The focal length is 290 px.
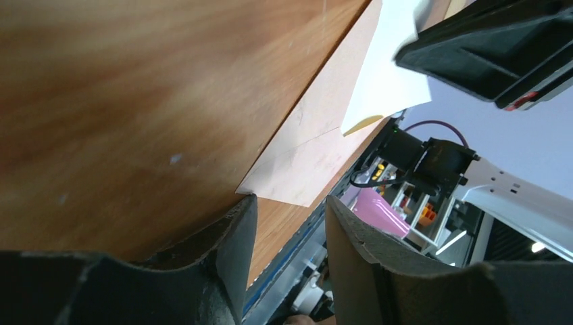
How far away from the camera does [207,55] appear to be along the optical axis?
2.76 inches

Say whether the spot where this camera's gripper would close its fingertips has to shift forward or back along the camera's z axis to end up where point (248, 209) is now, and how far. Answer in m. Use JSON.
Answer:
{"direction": "back", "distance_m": 0.029}

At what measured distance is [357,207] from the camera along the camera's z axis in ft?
3.182

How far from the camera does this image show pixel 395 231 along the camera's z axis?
37.23 inches

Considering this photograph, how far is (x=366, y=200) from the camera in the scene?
96.6 centimetres

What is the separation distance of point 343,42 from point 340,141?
0.411 ft

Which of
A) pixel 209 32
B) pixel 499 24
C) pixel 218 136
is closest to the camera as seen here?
pixel 209 32

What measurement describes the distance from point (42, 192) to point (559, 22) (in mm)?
244

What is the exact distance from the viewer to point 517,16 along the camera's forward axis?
16.3cm

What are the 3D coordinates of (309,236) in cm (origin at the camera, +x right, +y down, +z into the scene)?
(2.6, 10.8, 44.5)

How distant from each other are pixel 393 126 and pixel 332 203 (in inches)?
17.05

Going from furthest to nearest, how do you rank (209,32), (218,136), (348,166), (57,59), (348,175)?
(348,175) > (348,166) > (218,136) > (209,32) > (57,59)

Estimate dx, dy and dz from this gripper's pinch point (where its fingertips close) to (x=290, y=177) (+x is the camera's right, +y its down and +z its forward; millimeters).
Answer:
(1, -9, 42)

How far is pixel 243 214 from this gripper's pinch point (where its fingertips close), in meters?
0.041

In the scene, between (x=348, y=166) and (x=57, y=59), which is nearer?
(x=57, y=59)

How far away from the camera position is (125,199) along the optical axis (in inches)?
2.93

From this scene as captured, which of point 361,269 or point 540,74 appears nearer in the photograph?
point 361,269

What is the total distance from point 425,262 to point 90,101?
0.079 m

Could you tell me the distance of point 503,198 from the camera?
42.2 centimetres

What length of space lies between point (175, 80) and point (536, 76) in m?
0.221

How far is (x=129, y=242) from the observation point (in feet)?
0.283

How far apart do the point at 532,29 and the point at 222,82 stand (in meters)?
0.195

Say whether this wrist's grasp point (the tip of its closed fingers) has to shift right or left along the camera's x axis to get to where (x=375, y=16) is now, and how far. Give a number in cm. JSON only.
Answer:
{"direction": "right", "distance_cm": 4.4}

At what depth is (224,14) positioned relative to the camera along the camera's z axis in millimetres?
67

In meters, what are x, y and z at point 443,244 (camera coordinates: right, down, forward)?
(2.231, 1.165, 4.266)

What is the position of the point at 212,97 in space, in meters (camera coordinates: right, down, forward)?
(-0.022, -0.019, 0.080)

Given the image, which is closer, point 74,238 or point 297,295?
point 74,238
